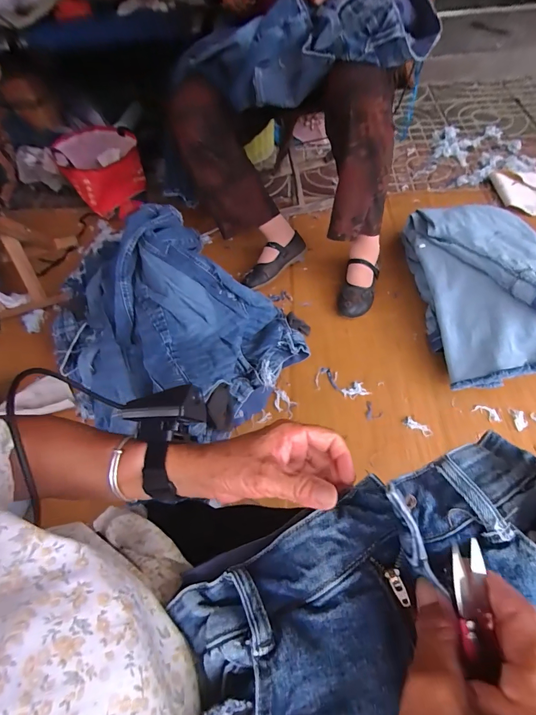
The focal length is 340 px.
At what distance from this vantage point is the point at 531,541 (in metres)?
0.210

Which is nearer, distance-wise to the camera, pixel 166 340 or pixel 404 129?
pixel 166 340

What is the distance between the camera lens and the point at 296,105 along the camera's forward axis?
0.751 metres

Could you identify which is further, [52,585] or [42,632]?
[52,585]

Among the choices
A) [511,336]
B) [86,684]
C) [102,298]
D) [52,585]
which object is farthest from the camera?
[102,298]

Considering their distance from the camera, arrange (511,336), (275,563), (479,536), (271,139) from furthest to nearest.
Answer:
(271,139), (511,336), (275,563), (479,536)

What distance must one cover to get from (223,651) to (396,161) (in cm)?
160.5

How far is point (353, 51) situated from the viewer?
602mm

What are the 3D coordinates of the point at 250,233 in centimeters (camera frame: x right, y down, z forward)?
(-5.5, -38.9, 106.4)

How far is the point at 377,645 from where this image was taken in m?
0.202

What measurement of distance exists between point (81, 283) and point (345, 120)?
86.7 cm

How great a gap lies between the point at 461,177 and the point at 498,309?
32.39 inches

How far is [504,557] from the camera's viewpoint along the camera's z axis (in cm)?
20.9

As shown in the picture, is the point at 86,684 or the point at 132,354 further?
the point at 132,354

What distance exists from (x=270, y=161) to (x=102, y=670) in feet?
5.812

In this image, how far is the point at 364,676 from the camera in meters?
0.196

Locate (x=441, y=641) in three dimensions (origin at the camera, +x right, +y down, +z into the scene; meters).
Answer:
(0.088, 0.145, 0.173)

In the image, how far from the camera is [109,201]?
1.339 meters

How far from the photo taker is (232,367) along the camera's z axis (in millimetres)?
744

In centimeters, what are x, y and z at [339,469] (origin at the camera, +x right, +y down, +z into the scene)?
(5.8, 9.1, 27.5)

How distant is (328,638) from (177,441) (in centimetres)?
17.2

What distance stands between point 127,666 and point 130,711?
0.062 ft

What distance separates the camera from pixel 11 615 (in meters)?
0.180
